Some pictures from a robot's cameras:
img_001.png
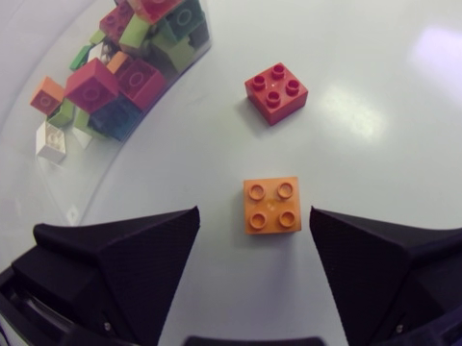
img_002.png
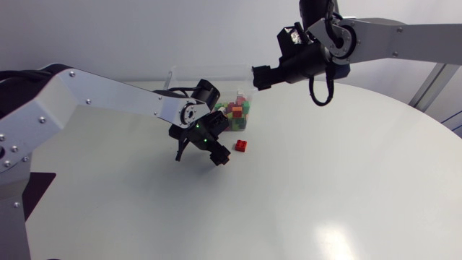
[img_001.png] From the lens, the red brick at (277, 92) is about 0.135 meters away.
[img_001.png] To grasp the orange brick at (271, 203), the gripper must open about 0.031 meters.
